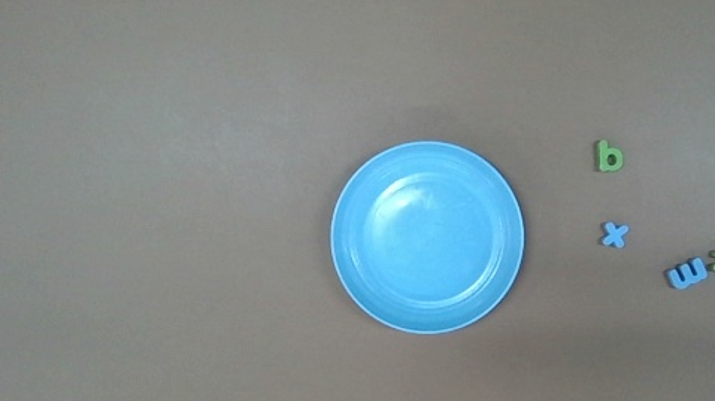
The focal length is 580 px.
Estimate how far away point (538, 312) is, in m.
0.629
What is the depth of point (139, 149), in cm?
61.9
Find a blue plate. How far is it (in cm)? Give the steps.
Pixel: (426, 222)
Opposite edges: (332, 237), (523, 237)
Size in pixels = 523 - 332 = 191 px
Physical size: about 19.8 cm
Distance from the camera = focal length * physical size / size in pixels = 580 * 19.8 / 191 = 60.1 cm
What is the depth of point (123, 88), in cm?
61.1
